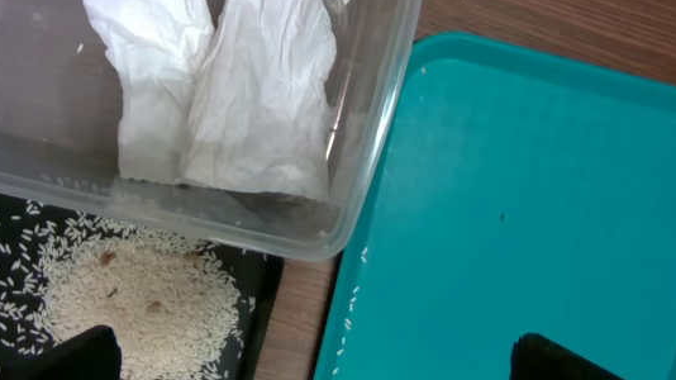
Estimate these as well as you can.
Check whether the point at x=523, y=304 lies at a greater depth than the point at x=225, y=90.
Yes
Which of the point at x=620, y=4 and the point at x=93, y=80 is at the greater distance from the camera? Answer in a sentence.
It would be the point at x=620, y=4.
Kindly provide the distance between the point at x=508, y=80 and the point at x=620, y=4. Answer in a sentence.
I'd say 4 inches.
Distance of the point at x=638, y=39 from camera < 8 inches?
No
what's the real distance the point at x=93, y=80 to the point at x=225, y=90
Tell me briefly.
Looks like 4 inches.
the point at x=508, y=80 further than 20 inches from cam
No
